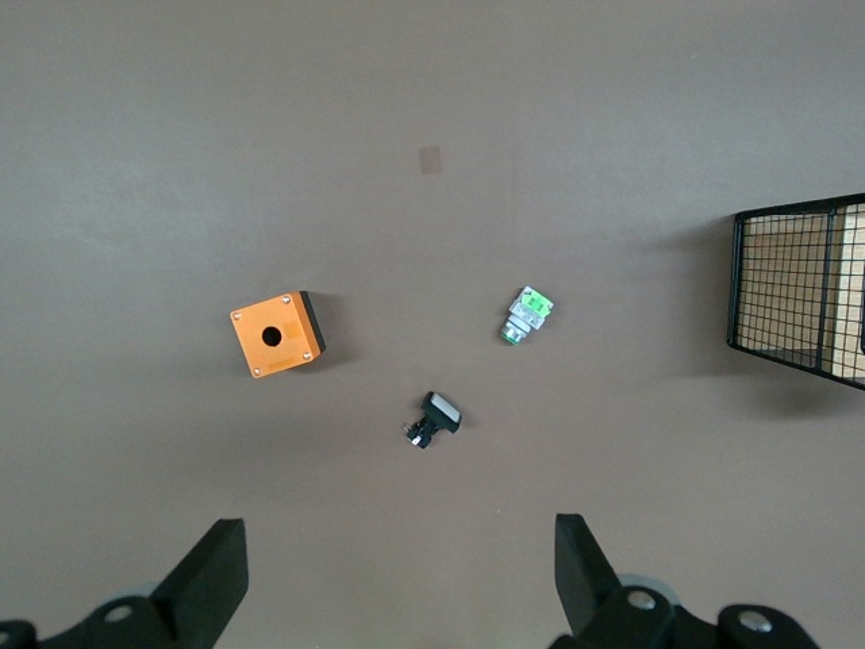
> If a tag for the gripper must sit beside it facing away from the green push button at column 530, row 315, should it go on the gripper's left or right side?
left
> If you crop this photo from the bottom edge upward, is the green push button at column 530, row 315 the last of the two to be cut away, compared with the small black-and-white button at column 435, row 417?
yes
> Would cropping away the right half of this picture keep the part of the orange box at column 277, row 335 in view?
yes
